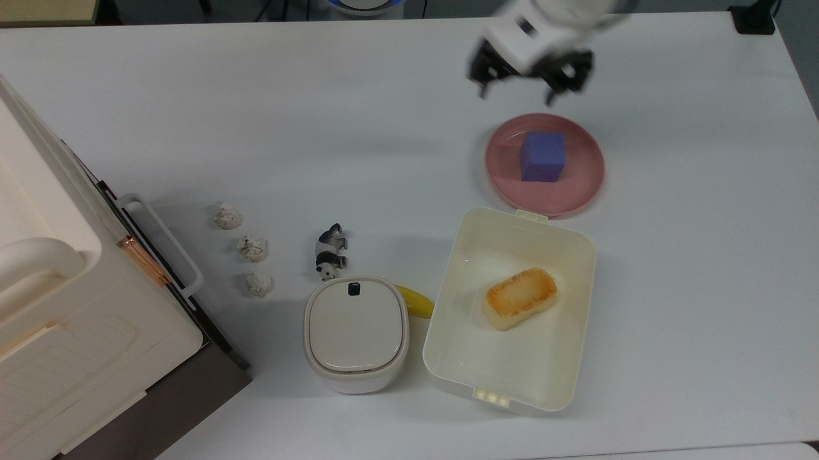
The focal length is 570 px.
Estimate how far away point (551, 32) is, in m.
0.580
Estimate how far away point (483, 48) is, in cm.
69.2
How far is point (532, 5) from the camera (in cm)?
58.3
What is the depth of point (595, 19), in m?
0.582
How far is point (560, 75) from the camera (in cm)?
73.6
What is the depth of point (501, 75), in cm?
71.9
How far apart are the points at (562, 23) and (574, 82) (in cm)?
16.7
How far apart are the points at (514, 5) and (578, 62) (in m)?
0.150
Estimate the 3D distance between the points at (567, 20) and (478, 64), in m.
0.157
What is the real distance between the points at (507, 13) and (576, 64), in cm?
15.7
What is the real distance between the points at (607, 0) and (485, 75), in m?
0.201
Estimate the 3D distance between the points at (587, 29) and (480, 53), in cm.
14.0
